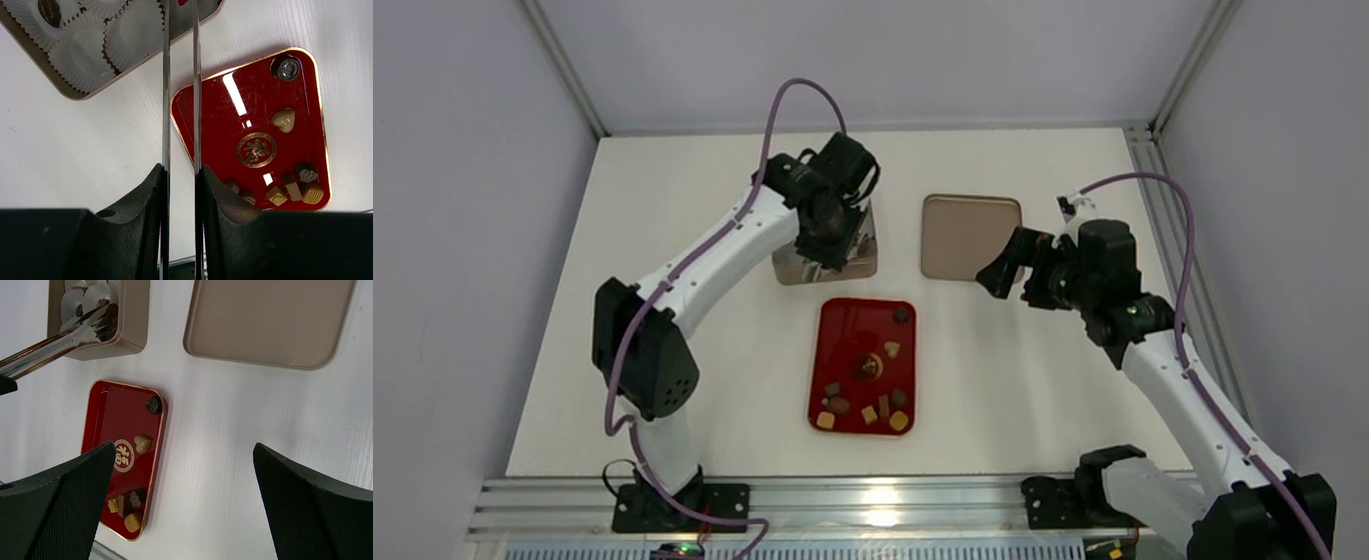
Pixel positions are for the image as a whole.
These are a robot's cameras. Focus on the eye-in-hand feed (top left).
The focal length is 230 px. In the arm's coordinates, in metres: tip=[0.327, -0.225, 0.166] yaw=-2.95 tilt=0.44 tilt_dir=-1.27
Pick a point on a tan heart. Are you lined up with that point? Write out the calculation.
Tan heart: pixel (284, 120)
Where the gripper would land: (189, 105)
Gap right in the picture ≈ 0.115 m
Gap up in the picture ≈ -0.014 m
Picture right, in the arm's axes = (cos(yaw), sin(yaw)) = (cos(-2.95), sin(-2.95)) = (-0.982, -0.190)
Picture up, in the arm's axes = (-sin(yaw), cos(yaw)) = (0.190, -0.982)
Move = gap right × picture right + gap up × picture up = 0.115 × (-0.982, -0.190) + (-0.014) × (0.190, -0.982) = (-0.116, -0.008) m
Target = tip + move = (0.327, -0.225) + (-0.116, -0.008) = (0.211, -0.233) m
Length of the move = √((-0.116)² + (-0.008)²) = 0.116 m
Lined up (within 0.02 m)? 0.116 ≥ 0.02, so no
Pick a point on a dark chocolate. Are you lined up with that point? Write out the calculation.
Dark chocolate: pixel (49, 10)
Where the gripper would land: (189, 105)
Gap right in the picture ≈ -0.142 m
Gap up in the picture ≈ 0.102 m
Picture right, in the arm's axes = (cos(yaw), sin(yaw)) = (cos(-2.95), sin(-2.95)) = (-0.982, -0.190)
Picture up, in the arm's axes = (-sin(yaw), cos(yaw)) = (0.190, -0.982)
Move = gap right × picture right + gap up × picture up = -0.142 × (-0.982, -0.190) + 0.102 × (0.190, -0.982) = (0.159, -0.073) m
Target = tip + move = (0.327, -0.225) + (0.159, -0.073) = (0.486, -0.298) m
Length of the move = √(0.159² + (-0.073)²) = 0.175 m
Lined up (within 0.02 m)? 0.175 ≥ 0.02, so no
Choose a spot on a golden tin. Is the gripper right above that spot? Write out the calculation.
Golden tin: pixel (75, 95)
Where the gripper would land: (189, 105)
Gap right in the picture ≈ -0.115 m
Gap up in the picture ≈ 0.023 m
Picture right, in the arm's axes = (cos(yaw), sin(yaw)) = (cos(-2.95), sin(-2.95)) = (-0.982, -0.190)
Picture up, in the arm's axes = (-sin(yaw), cos(yaw)) = (0.190, -0.982)
Move = gap right × picture right + gap up × picture up = -0.115 × (-0.982, -0.190) + 0.023 × (0.190, -0.982) = (0.117, -0.001) m
Target = tip + move = (0.327, -0.225) + (0.117, -0.001) = (0.444, -0.226) m
Length of the move = √(0.117² + (-0.001)²) = 0.117 m
Lined up (within 0.02 m)? 0.117 ≥ 0.02, so no
